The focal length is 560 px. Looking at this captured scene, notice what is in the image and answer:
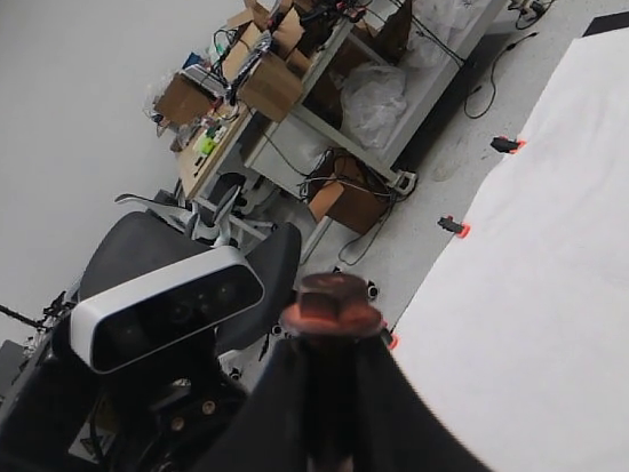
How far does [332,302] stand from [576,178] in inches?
22.49

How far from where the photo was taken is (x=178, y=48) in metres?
3.705

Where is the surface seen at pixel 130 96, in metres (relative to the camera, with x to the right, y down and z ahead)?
(-1.212, -0.923, 3.712)

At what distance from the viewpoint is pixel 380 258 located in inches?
98.79

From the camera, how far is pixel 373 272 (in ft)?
8.175

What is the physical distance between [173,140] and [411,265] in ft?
7.242

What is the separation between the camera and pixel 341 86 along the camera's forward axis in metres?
3.074

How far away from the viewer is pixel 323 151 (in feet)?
9.531

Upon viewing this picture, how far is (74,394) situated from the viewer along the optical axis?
219 millimetres

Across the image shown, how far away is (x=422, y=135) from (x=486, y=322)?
7.533 feet

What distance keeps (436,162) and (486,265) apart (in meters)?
1.938

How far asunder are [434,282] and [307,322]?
0.633 metres

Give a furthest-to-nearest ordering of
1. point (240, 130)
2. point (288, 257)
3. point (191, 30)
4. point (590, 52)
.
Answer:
point (191, 30) > point (240, 130) > point (288, 257) > point (590, 52)

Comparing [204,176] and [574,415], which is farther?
[204,176]

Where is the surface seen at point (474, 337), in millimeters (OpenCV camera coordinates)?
(172, 109, 611)

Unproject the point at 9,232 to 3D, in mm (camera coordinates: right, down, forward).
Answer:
(-2000, -26, 3767)

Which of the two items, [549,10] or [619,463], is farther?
[549,10]

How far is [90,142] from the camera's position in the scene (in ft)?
12.227

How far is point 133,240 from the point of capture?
246.2 cm

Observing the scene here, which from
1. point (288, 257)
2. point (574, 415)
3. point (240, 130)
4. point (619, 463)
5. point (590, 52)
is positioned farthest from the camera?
point (240, 130)

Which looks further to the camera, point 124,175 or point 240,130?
point 124,175

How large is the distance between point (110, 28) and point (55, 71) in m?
0.444

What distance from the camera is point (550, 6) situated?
239.1cm
